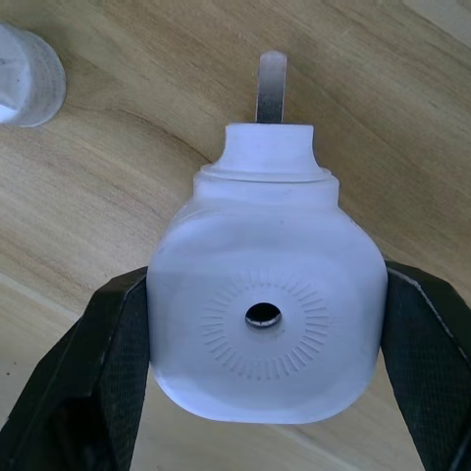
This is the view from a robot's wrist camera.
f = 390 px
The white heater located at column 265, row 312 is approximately 45 millimetres in width.
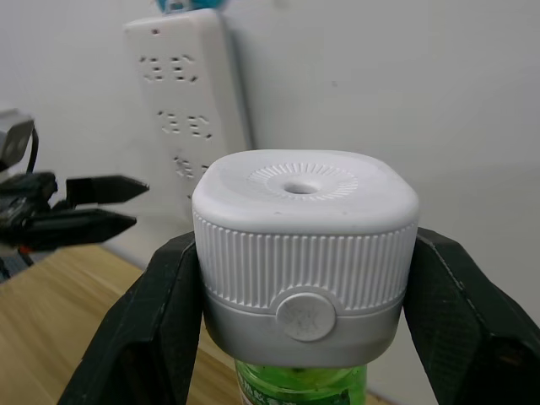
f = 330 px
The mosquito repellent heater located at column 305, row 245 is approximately 48 millimetres in width.
